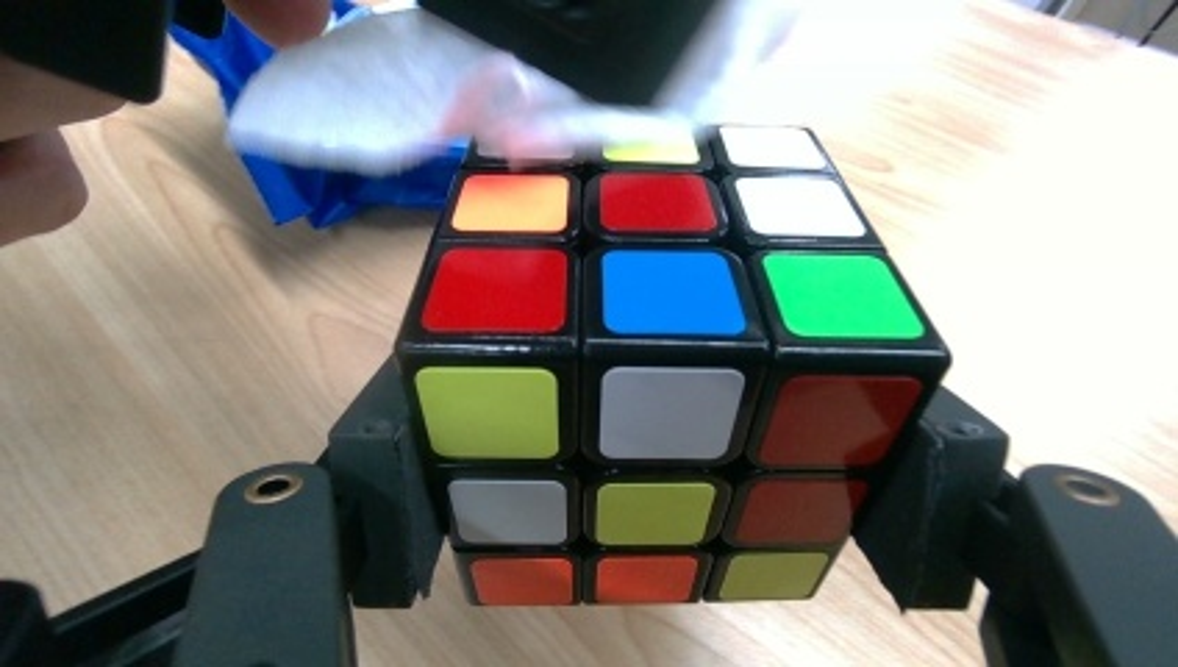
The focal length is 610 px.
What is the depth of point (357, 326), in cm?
18.9
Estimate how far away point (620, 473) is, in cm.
6.4
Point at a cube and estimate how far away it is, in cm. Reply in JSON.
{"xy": [668, 376], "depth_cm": 5.4}
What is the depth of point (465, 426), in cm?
5.9
